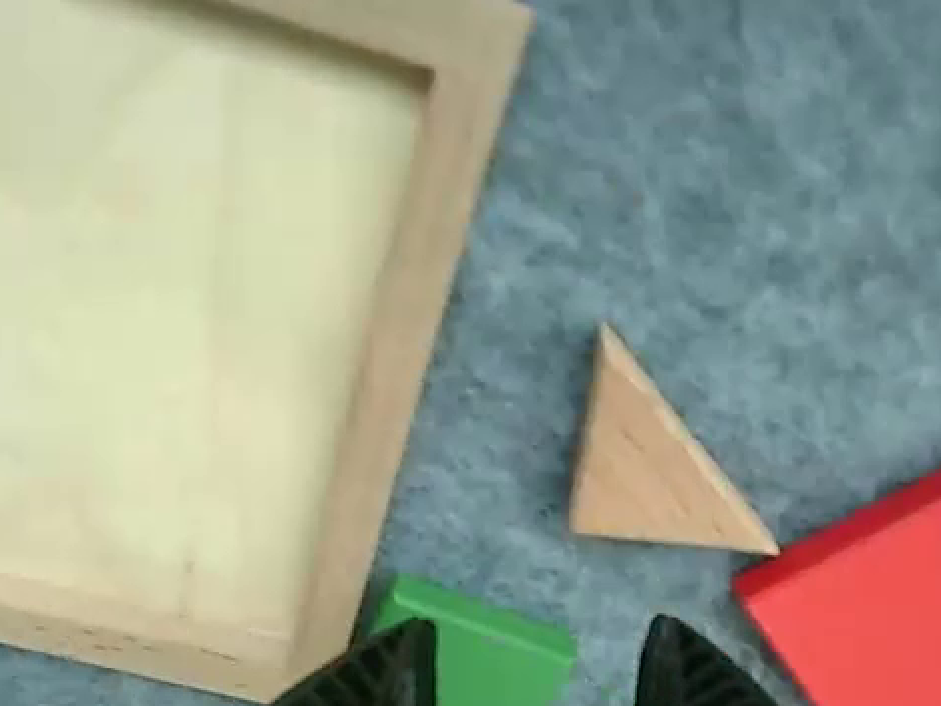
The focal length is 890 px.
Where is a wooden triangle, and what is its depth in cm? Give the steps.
Pixel: (651, 480)
Edges: (571, 530), (692, 436)
Apparent size = √((692 − 571)² + (530 − 436)²) = 153 px
Actual size ≈ 2.4 cm
Distance = focal length × actual size / apparent size = 890 × 2.4 / 153 = 14.0 cm
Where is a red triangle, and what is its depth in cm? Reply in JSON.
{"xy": [922, 599], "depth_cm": 14.7}
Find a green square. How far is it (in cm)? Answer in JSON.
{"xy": [478, 683], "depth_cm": 15.9}
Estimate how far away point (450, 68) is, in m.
0.114
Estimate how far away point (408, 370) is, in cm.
13.2
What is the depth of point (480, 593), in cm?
16.1
